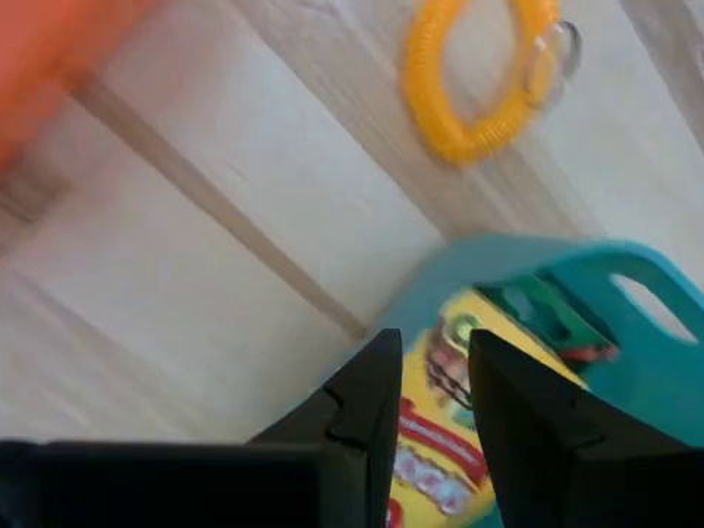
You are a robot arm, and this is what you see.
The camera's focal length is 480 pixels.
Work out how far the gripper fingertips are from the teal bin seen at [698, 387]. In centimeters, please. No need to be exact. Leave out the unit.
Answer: 8
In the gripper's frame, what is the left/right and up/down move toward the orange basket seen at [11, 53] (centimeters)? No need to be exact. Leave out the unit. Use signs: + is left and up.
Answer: +10, +6
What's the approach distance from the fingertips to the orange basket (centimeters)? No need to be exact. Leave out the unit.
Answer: 2
